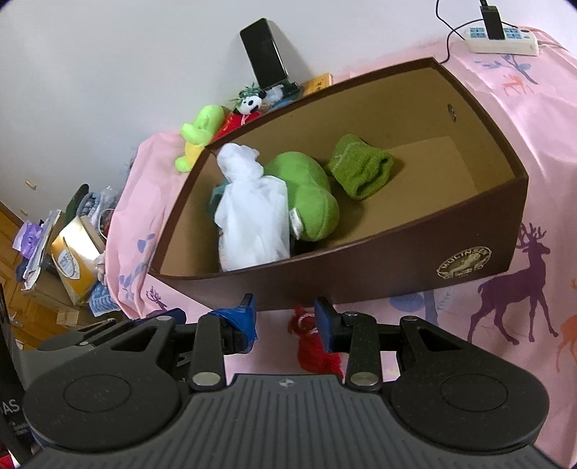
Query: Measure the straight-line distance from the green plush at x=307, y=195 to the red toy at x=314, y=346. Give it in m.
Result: 0.125 m
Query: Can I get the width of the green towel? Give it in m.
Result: 0.067 m
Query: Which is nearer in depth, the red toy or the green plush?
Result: the red toy
